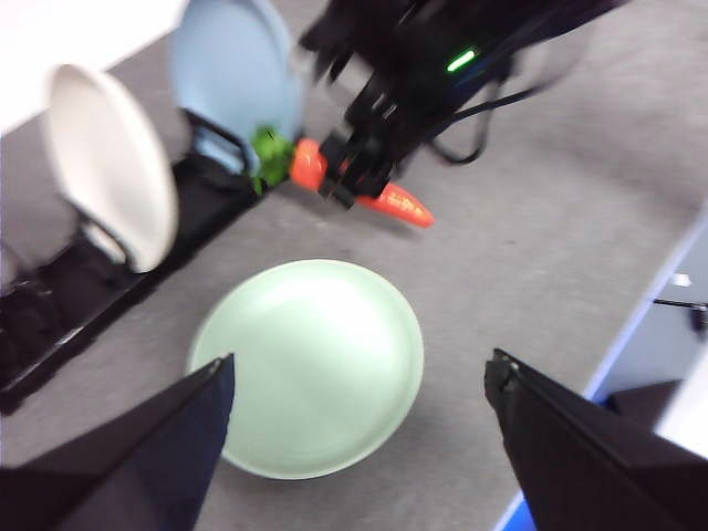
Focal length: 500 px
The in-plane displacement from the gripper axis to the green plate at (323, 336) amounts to 1.4 inches to the left and 5.9 inches down.
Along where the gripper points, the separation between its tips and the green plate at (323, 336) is 11.6 inches.
